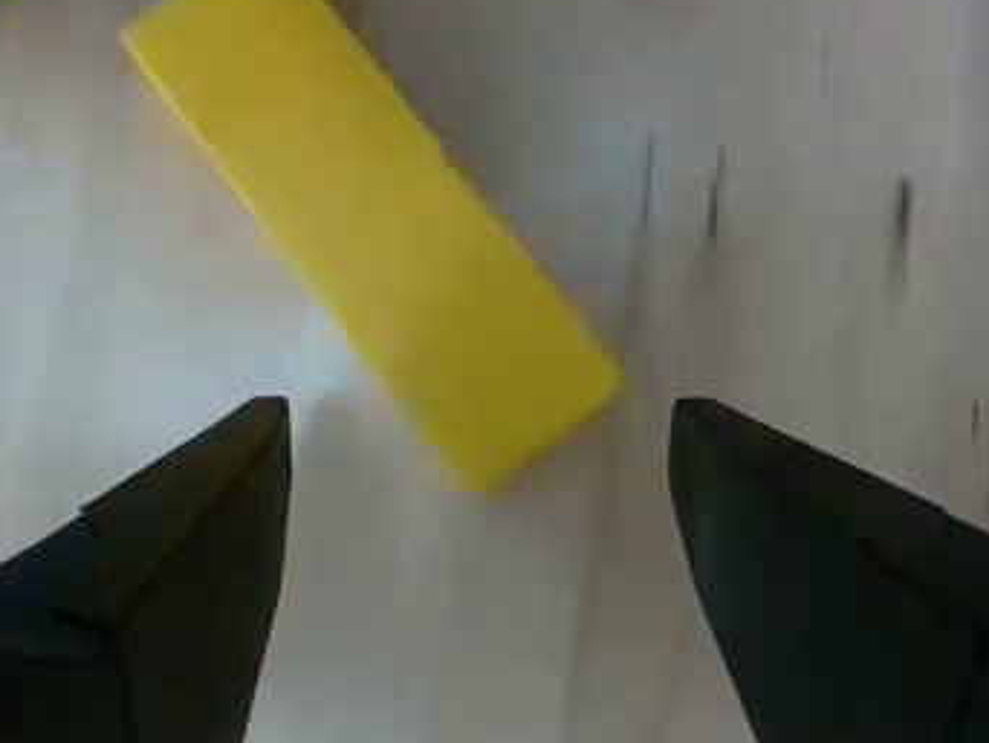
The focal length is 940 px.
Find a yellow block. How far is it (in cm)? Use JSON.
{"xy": [362, 229], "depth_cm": 11.8}
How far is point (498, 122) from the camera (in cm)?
13.5
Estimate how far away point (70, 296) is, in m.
0.13
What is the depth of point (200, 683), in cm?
7.2
